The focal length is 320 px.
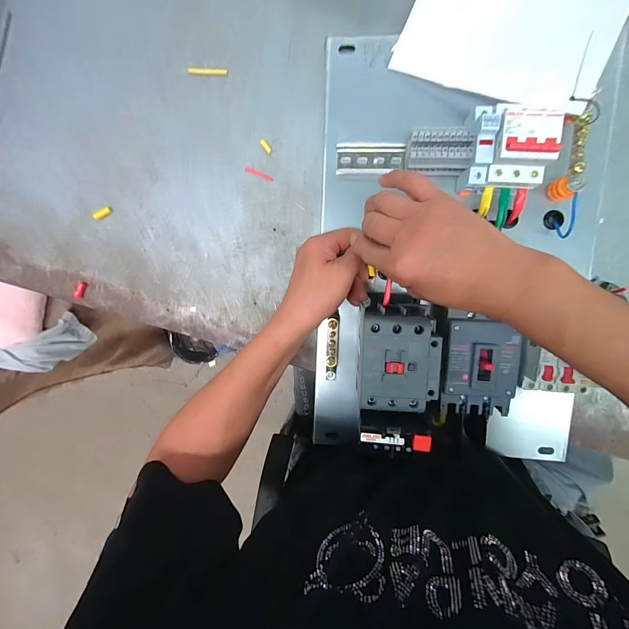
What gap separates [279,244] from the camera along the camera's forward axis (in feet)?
1.41

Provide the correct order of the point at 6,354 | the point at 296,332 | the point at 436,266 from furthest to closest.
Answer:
the point at 6,354 > the point at 296,332 > the point at 436,266

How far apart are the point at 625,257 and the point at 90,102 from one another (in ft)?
2.29

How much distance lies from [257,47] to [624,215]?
1.606 feet

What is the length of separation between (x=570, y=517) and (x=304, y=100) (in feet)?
2.42

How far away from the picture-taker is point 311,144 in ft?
1.32

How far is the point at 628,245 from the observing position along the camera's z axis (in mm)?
392

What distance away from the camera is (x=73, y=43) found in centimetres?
41.4

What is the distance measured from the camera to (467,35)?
1.181 ft

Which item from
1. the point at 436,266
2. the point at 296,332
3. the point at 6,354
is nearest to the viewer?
the point at 436,266

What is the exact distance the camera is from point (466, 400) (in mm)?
366

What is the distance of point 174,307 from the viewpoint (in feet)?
1.48

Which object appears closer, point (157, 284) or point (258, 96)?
point (258, 96)

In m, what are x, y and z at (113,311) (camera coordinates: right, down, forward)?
(-0.290, -0.004, 0.467)

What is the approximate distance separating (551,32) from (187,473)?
1.959 feet

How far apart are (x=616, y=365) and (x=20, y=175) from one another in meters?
0.70

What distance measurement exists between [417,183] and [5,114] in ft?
1.83

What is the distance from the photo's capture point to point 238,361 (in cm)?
34.6

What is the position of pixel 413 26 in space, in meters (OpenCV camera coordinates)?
(0.113, -0.329, 0.369)

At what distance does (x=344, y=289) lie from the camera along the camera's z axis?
334 millimetres

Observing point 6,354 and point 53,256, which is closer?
point 53,256

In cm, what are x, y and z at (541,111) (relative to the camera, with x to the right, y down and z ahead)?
(22.0, -19.7, 31.4)

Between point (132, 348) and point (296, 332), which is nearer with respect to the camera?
point (296, 332)
